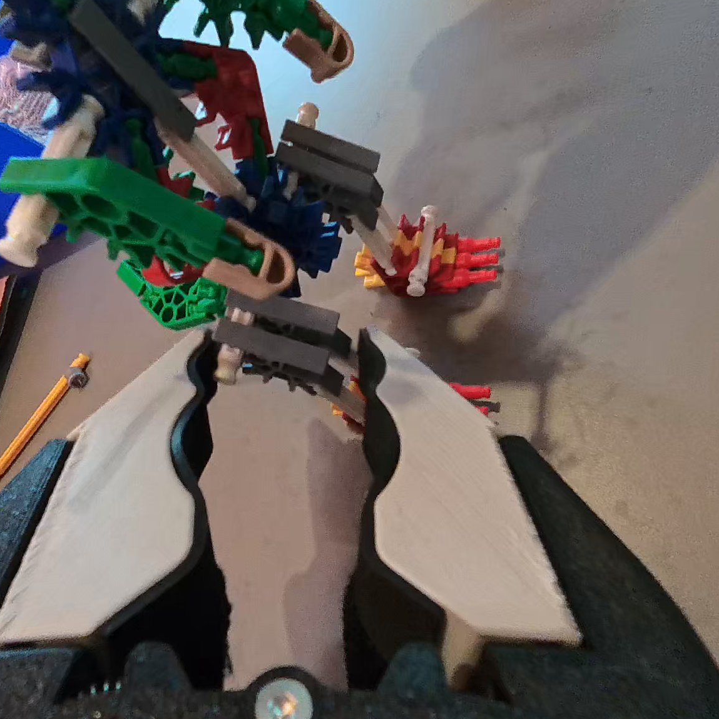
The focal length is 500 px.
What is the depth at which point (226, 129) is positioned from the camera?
0.127 m

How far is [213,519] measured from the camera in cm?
18.6

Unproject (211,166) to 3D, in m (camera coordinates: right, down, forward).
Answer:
(-0.032, -0.041, 0.106)

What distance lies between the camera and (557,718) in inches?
2.19

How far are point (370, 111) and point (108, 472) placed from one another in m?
0.220

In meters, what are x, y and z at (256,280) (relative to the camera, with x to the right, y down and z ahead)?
(-0.022, -0.016, 0.101)

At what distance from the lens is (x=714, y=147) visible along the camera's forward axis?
0.170 metres

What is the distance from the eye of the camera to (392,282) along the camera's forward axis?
185 mm

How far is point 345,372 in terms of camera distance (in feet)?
0.476

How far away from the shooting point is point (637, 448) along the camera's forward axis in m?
0.142

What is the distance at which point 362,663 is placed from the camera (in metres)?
0.144

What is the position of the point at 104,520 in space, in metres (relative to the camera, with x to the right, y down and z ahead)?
(-0.039, 0.024, 0.071)

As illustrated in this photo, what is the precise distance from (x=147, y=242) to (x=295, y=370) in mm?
45

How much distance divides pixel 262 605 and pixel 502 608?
0.398 feet

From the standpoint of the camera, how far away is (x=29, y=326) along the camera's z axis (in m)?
0.309
